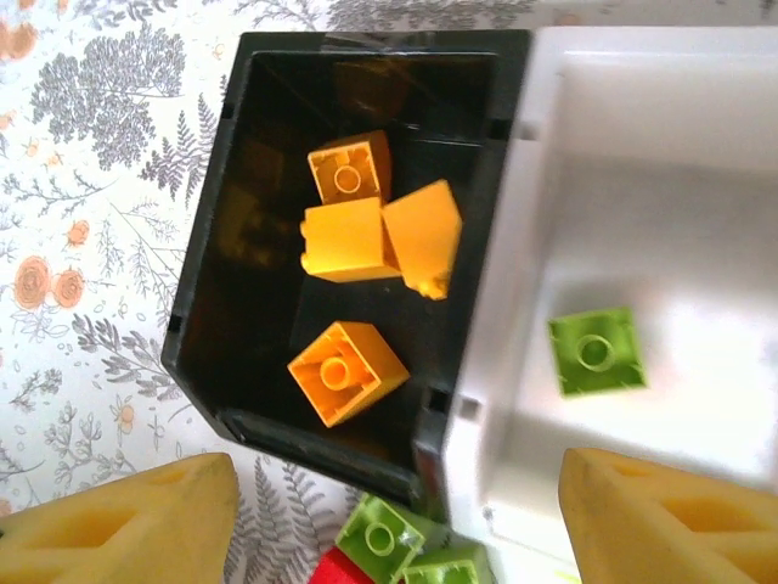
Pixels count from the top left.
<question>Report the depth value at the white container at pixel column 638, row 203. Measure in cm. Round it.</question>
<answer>Around 20 centimeters.</answer>
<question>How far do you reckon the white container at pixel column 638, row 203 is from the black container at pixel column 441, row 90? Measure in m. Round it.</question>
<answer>Around 0.10 meters.</answer>
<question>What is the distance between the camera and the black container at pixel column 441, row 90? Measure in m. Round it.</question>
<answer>Around 0.19 meters.</answer>
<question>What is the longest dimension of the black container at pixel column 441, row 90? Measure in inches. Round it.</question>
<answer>Around 7 inches.</answer>
